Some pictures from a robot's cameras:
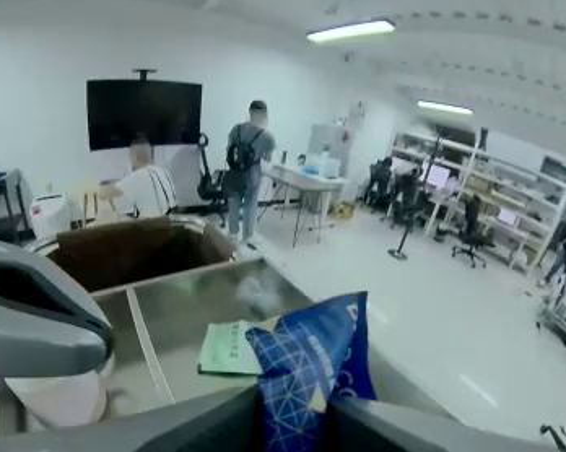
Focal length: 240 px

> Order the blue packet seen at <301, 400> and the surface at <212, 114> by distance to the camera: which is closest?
the blue packet seen at <301, 400>
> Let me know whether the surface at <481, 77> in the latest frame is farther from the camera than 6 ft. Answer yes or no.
yes
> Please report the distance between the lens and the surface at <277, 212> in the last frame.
12.9 ft
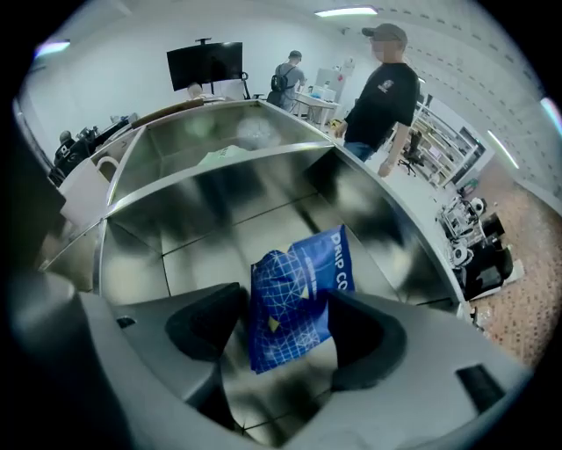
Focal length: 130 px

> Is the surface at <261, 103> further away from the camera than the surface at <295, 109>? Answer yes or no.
no
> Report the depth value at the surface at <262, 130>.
0.8 ft
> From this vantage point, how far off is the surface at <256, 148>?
0.8 ft
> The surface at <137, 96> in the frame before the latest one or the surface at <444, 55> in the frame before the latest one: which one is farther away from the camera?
the surface at <444, 55> in the frame before the latest one
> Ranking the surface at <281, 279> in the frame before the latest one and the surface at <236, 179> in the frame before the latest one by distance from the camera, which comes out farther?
the surface at <236, 179> in the frame before the latest one
